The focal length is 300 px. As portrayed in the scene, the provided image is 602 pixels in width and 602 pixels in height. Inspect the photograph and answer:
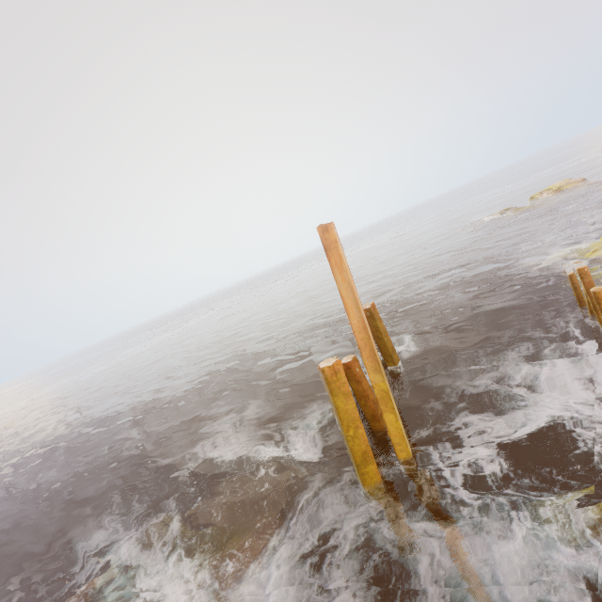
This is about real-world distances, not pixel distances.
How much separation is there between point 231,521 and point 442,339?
33.5 feet

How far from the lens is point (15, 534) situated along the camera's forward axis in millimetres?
11930

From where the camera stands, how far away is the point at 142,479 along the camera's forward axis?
12.0 m

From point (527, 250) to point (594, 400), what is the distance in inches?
640

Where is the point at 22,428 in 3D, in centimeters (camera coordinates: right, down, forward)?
(-3171, 1449, 3422)

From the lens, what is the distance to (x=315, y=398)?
12.5 m

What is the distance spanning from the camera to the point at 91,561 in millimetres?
8688

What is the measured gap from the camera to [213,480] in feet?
31.2

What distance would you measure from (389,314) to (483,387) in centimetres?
1015

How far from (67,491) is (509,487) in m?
17.5

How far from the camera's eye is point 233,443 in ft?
38.4

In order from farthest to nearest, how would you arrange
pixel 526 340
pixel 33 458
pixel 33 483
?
pixel 33 458 → pixel 33 483 → pixel 526 340

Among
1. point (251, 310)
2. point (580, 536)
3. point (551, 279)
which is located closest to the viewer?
point (580, 536)

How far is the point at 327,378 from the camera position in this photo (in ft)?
18.2

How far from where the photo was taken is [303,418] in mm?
11383

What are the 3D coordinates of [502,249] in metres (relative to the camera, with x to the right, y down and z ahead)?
(15.10, -3.84, 22.53)

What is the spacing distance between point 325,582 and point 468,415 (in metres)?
5.21

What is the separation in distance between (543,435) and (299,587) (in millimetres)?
5953

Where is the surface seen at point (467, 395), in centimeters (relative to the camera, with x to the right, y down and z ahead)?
(487, 278, 884)

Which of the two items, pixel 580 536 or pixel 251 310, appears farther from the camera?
pixel 251 310

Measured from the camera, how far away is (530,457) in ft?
20.4

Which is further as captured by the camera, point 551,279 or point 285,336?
point 285,336

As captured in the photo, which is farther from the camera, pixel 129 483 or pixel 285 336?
pixel 285 336
